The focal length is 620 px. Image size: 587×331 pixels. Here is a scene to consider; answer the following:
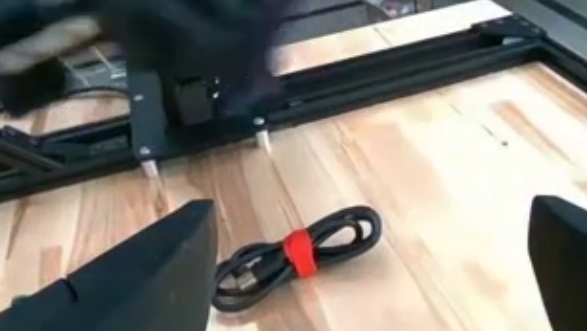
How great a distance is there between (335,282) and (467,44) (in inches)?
13.68

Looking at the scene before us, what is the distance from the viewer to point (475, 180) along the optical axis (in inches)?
19.55

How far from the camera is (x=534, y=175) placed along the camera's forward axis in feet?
1.608

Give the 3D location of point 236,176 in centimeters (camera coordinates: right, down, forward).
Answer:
(-4.9, 0.9, 54.7)

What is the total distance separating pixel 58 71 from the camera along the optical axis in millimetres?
279

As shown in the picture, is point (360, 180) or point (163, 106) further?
point (163, 106)

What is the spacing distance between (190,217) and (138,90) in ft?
1.889

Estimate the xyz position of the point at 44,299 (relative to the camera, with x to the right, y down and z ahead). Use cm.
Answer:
(-2.7, 1.5, 7.1)

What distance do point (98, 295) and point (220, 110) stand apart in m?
0.528

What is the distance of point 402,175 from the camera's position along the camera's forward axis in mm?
514

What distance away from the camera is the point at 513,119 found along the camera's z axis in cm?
55.5

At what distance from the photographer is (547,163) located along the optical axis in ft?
1.636

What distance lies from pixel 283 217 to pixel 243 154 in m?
0.102

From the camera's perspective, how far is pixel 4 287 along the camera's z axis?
475 mm

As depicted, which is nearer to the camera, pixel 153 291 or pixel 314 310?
pixel 153 291

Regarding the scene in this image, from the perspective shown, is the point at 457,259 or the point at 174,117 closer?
the point at 457,259

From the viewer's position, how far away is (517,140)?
531 millimetres

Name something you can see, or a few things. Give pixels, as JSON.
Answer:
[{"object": "red-and-black cable", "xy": [301, 247]}]
